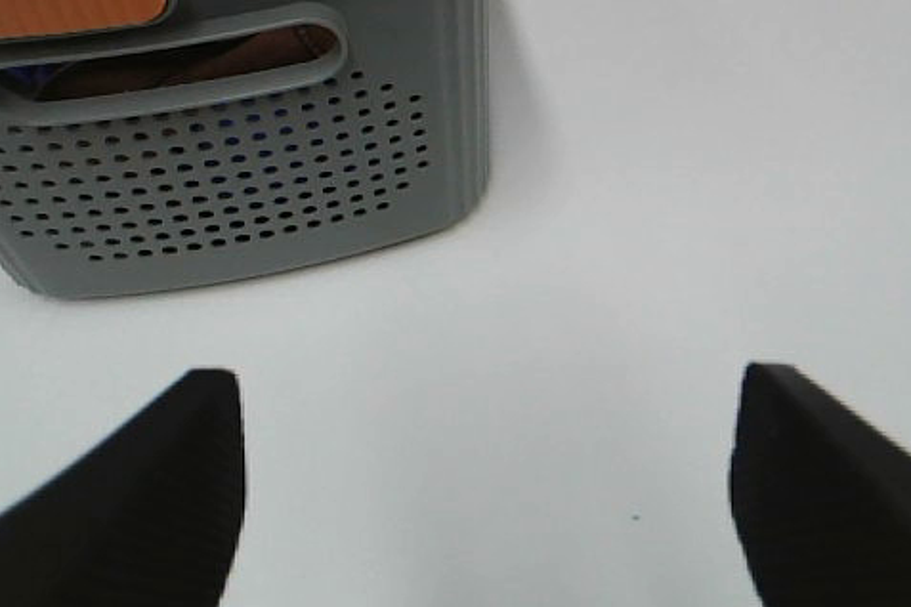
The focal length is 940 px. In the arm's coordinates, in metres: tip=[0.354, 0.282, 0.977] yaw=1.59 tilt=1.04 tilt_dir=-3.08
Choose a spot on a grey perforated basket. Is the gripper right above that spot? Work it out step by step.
Grey perforated basket: pixel (262, 170)
Where the gripper would land: below the picture
Error right in the picture ~ -0.095 m
Error up in the picture ~ 0.189 m
Picture right, in the arm's axes = (cos(yaw), sin(yaw)) = (cos(1.59), sin(1.59)) = (-0.019, 1.000)
Picture up, in the arm's axes = (-sin(yaw), cos(yaw)) = (-1.000, -0.019)
Move = error right * picture right + error up * picture up = -0.095 * (-0.019, 1.000) + 0.189 * (-1.000, -0.019) = (-0.187, -0.099) m
New position = tip + move = (0.354, 0.282) + (-0.187, -0.099) = (0.167, 0.183) m
Length of the move = sqrt((-0.187)**2 + (-0.099)**2) = 0.212 m
Lined up (within 0.02 m)? 0.212 >= 0.02, so no
